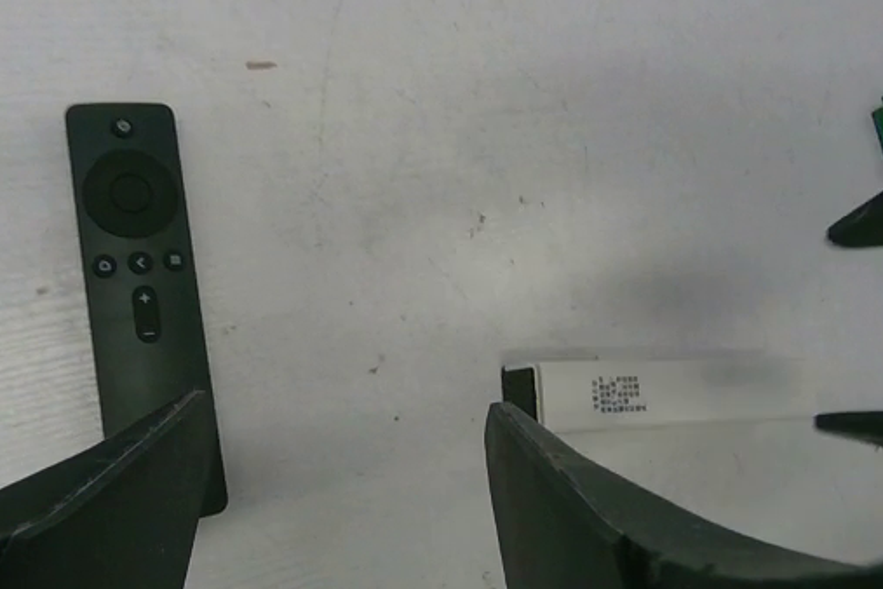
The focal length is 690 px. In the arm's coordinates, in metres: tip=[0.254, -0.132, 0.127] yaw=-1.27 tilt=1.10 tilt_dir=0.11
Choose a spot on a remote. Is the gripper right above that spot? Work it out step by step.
Remote: at (131, 204)
Spot straight below the gripper: (250, 432)
Offset right in the image ≈ -0.048 m
Offset up in the image ≈ 0.078 m
Image right, in the arm's axes = (cos(yaw), sin(yaw)) = (cos(-1.27), sin(-1.27)) = (0.296, -0.955)
Image up, in the arm's axes = (-sin(yaw), cos(yaw)) = (0.955, 0.296)
Move = offset right * image right + offset up * image up = -0.048 * (0.296, -0.955) + 0.078 * (0.955, 0.296) = (0.060, 0.069) m
New position = tip + move = (0.254, -0.132) + (0.060, 0.069) = (0.314, -0.063) m
Length of the move = sqrt(0.060^2 + 0.069^2) = 0.091 m
Lined up (within 0.02 m)? 0.091 >= 0.02, so no
